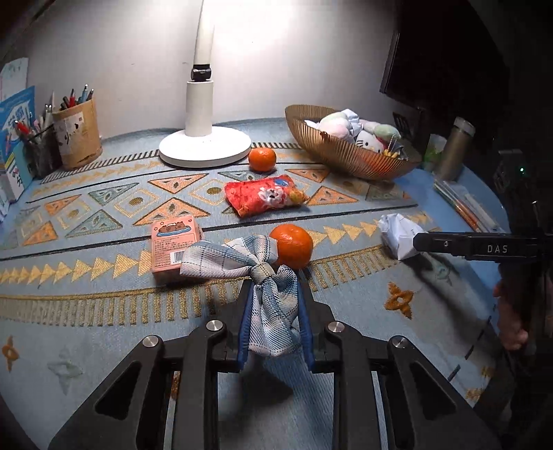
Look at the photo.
Query: From the camera, how far is the spot at pixel column 226, row 303? Tell me briefly.
Result: 152 millimeters.
Query: From the camera, how far is the spot at pixel column 363, row 167? Tell me briefly.
Result: 272 millimeters.
Query: From the camera, how far is the spot at pixel column 316, row 226? Tell me briefly.
Result: 232 millimeters.
Query: From the camera, how far is the spot at pixel column 267, row 218? Tell me briefly.
Result: 229 millimeters.
